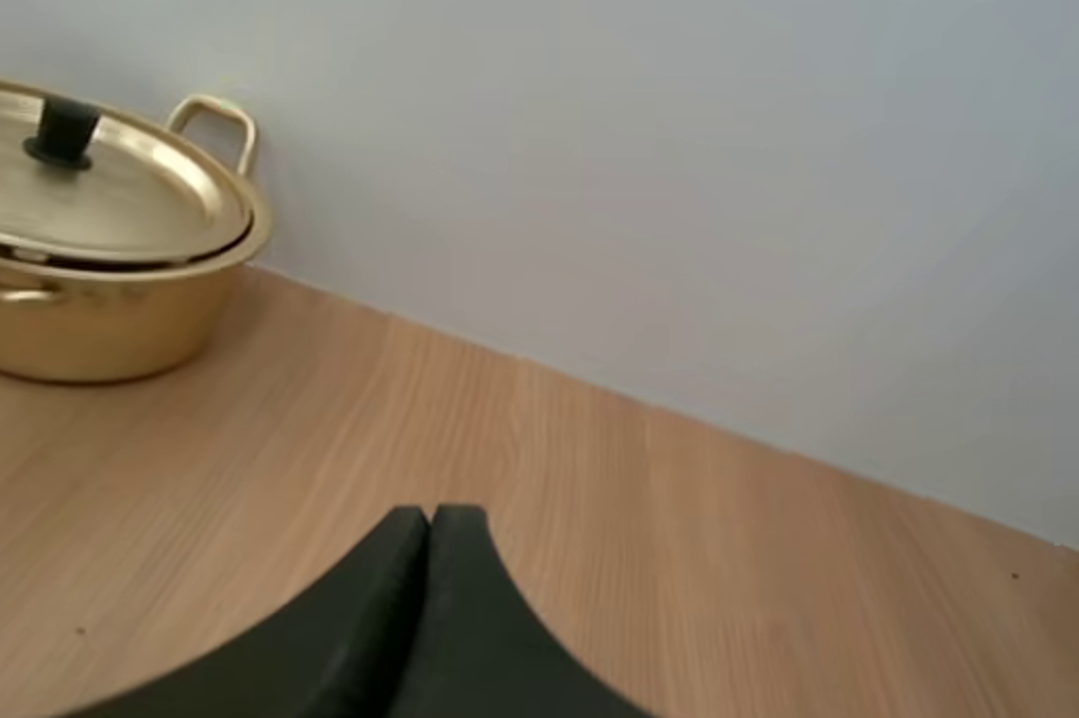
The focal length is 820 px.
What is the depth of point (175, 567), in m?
0.292
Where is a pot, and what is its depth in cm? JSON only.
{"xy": [82, 242], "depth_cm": 31.3}
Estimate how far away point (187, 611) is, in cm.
27.8
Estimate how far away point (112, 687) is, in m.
0.247
